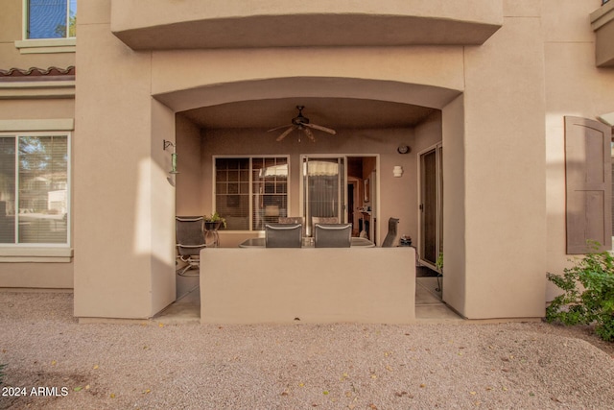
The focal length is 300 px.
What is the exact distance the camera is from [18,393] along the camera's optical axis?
2086mm

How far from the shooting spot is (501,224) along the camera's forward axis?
10.5ft

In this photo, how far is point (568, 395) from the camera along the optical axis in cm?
205

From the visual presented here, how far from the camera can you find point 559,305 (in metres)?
3.13

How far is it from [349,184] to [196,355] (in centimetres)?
959

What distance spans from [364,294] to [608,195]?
10.9ft

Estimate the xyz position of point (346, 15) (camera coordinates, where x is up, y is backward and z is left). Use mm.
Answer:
(1718, -2715, -362)

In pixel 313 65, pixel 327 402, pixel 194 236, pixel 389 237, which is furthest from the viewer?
pixel 194 236

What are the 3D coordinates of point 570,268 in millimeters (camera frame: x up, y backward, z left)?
(-773, -3645, -3214)

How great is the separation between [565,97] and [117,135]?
5314mm

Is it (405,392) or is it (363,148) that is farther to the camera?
(363,148)

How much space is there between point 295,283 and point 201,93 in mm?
2382

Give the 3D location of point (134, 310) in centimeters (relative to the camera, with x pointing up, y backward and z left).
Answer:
(-114, -324, 187)

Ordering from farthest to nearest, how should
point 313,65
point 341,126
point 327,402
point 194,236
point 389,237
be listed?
point 341,126
point 194,236
point 389,237
point 313,65
point 327,402

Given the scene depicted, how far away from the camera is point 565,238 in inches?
143

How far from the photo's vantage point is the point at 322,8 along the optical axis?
2.70 m

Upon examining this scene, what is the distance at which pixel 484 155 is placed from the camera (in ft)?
10.5

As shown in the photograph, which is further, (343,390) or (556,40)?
(556,40)

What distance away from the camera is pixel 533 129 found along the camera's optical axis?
126 inches

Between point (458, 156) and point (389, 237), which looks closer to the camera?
point (458, 156)

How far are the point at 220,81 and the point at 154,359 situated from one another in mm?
2756

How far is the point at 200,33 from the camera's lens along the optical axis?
2.95m

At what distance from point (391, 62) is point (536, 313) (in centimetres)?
309
